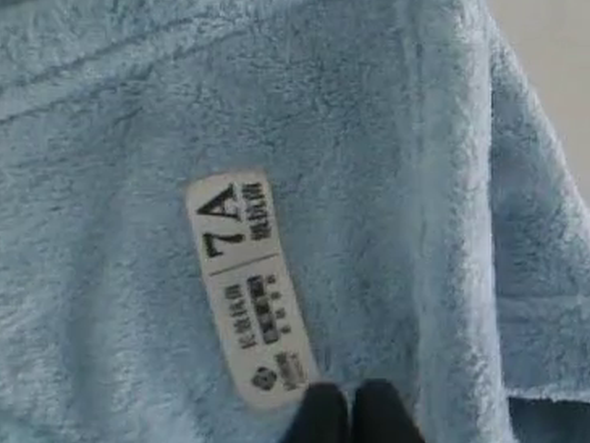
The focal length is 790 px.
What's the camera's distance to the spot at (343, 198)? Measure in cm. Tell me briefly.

Its depth is about 19.7 cm.

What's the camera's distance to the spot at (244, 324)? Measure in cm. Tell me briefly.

Its depth is about 19.7 cm.

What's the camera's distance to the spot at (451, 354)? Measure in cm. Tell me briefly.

Its depth is about 16.6 cm.

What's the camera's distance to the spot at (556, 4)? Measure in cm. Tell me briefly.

Its depth is about 21.6 cm.

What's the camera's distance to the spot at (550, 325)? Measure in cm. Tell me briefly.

Its depth is about 17.7 cm.

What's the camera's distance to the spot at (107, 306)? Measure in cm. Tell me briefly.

Its depth is about 19.7 cm.

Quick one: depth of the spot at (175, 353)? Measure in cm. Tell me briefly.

Somewhere near 19.7 cm.

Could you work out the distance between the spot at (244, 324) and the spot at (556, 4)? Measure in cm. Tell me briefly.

The distance is about 12.1 cm.

